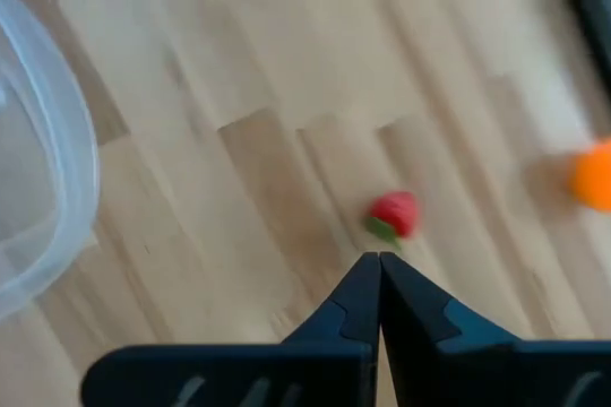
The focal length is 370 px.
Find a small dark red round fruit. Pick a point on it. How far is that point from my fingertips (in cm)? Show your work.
Where the fingertips would meet: pixel (381, 269), depth ≈ 10.9 cm
Small dark red round fruit: pixel (394, 208), depth ≈ 23.7 cm
Ahead = object depth − fingertip depth = 23.7 − 10.9 = 12.8 cm
Right of the fingertips ≈ 2.1 cm
Down from the fingertips ≈ -1.7 cm
Total distance = √(ahead² + right² + down²) = √(12.8² + 2.1² + (-1.7)²) = 13.1 cm
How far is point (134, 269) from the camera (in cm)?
21.5
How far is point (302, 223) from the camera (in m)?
0.24
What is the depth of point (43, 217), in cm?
20.4
